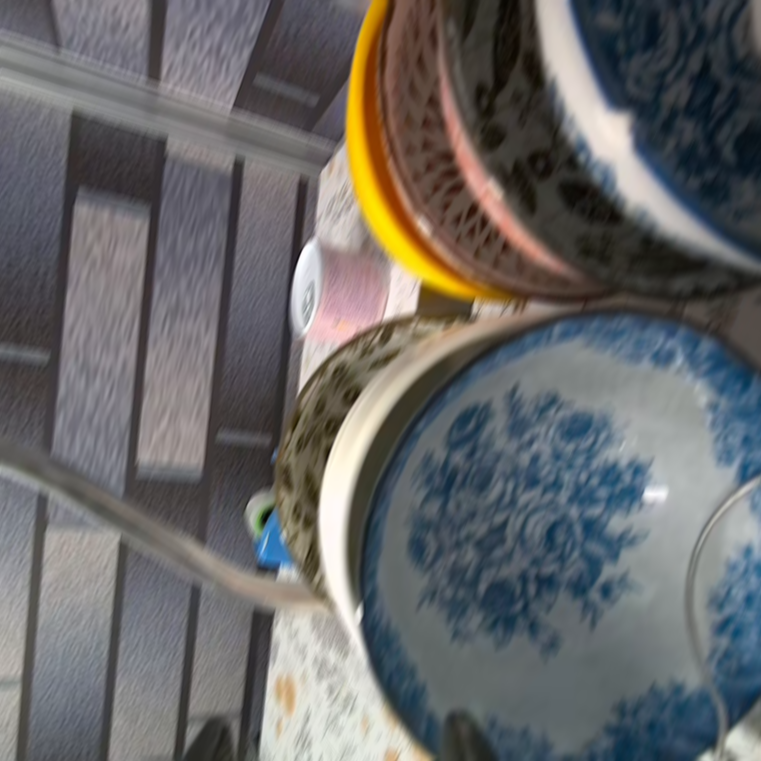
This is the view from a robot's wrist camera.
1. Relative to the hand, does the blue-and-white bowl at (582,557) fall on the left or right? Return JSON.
{"value": "right"}
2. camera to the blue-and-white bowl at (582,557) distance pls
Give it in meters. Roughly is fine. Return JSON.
{"value_m": 0.18}
